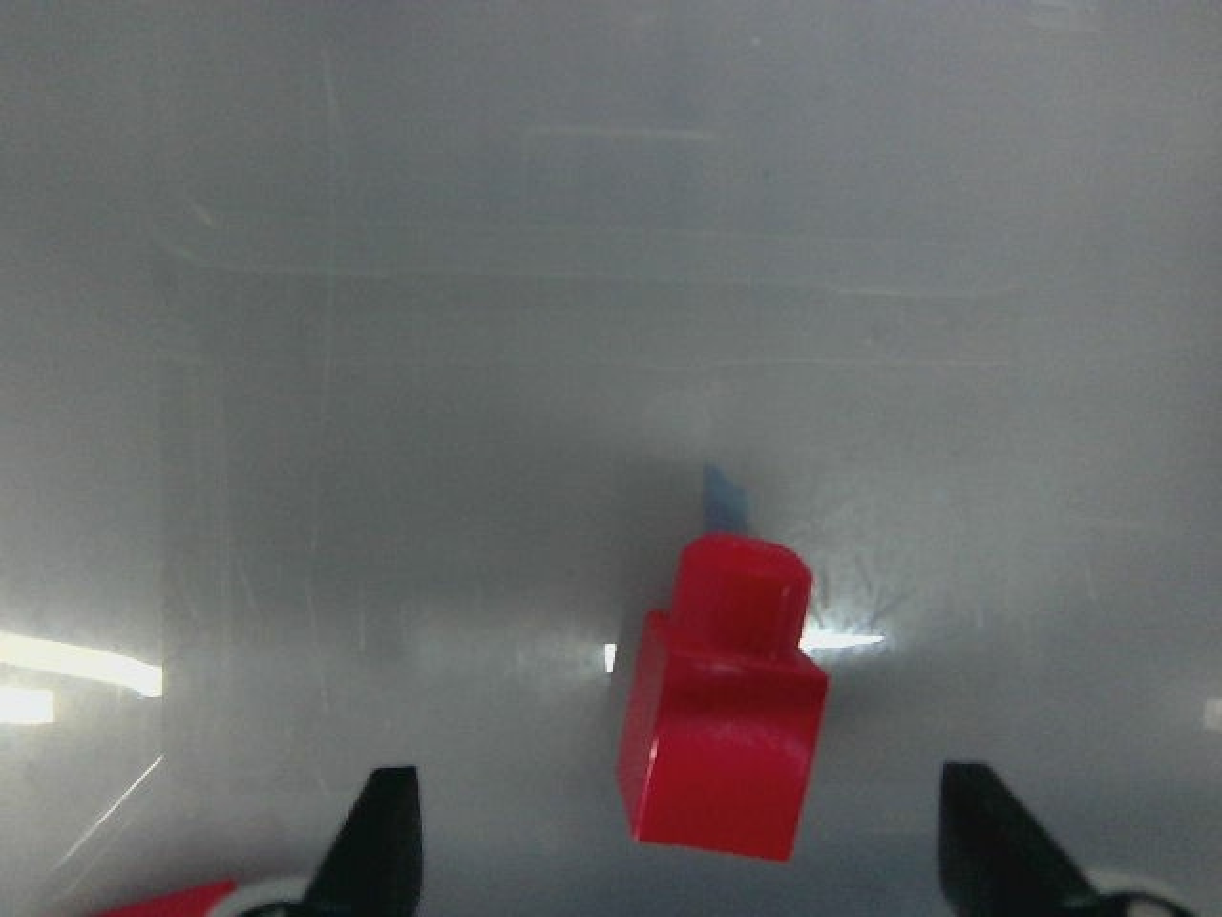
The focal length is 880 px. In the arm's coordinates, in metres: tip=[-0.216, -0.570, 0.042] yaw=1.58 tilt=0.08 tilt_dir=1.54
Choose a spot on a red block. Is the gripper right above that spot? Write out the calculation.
Red block: pixel (720, 715)
Spot straight below the gripper: (678, 764)
Gap right in the image ≈ 0.008 m
Gap up in the image ≈ 0.009 m
Image right, in the arm's axes = (cos(yaw), sin(yaw)) = (cos(1.58), sin(1.58)) = (-0.009, 1.000)
Image up, in the arm's axes = (-sin(yaw), cos(yaw)) = (-1.000, -0.009)
Move = gap right × image right + gap up × image up = 0.008 × (-0.009, 1.000) + 0.009 × (-1.000, -0.009) = (-0.009, 0.008) m
Goal = tip + move = (-0.216, -0.570) + (-0.009, 0.008) = (-0.225, -0.562) m
Distance to move = √((-0.009)² + 0.008²) = 0.012 m
Lined up (within 0.02 m)? 0.012 < 0.02, so yes
